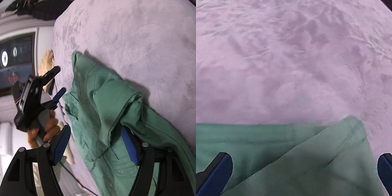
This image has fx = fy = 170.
The scene depth at pixel column 264, row 124 is 170 millimetres.
Measured from the camera, pixel column 212, row 43 is 184 millimetres away.
Relative to the camera, pixel column 360, row 63 sits at a depth of 210 millimetres.
The distance between the lens and the lilac bed located at column 274, row 38 is 214 millimetres.
The scene depth at pixel column 240, row 114 is 167 millimetres.
The camera is separated from pixel column 353, row 76 by 206 millimetres.
